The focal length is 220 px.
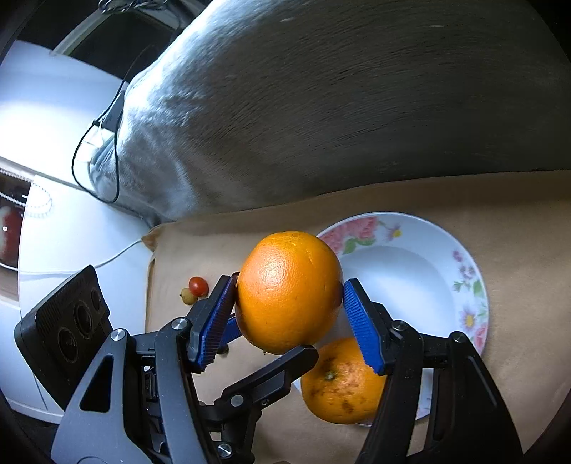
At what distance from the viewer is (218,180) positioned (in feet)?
0.594

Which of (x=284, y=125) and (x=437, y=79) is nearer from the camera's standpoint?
(x=437, y=79)

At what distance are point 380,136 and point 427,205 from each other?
0.261 feet

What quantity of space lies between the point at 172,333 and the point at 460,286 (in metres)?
0.172

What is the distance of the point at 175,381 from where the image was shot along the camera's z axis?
4.4 centimetres

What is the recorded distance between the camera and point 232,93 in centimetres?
9.6

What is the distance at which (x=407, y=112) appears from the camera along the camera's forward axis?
0.305 feet

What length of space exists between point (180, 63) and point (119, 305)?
56.7 centimetres

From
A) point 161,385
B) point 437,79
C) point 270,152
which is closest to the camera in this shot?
point 161,385

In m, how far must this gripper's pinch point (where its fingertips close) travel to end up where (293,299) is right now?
0.029

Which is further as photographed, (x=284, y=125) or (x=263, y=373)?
(x=284, y=125)

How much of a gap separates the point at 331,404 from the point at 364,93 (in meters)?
0.179

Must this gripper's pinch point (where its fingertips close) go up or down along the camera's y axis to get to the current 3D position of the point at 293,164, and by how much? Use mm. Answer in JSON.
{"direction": "up", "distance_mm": 82}

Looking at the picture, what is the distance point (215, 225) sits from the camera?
341 mm

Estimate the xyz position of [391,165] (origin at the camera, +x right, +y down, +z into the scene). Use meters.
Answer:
(0.077, -0.044, 0.145)

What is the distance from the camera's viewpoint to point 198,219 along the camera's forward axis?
37.5 cm

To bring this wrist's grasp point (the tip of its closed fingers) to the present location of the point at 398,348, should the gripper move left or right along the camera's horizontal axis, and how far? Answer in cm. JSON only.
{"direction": "right", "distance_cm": 3.8}

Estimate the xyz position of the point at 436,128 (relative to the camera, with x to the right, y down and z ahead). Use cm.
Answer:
(8.7, -5.7, 9.7)

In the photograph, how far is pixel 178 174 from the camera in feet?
0.611

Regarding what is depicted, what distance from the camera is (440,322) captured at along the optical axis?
126 mm

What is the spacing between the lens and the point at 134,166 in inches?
7.85

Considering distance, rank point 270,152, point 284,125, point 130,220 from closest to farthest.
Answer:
point 284,125
point 270,152
point 130,220

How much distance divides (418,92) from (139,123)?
18.5 centimetres

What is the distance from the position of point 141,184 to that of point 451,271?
0.336 metres

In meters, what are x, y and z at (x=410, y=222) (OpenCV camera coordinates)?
(0.091, -0.002, 0.144)

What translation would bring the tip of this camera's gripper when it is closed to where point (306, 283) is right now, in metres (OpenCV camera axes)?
(0.008, -0.008, -0.026)
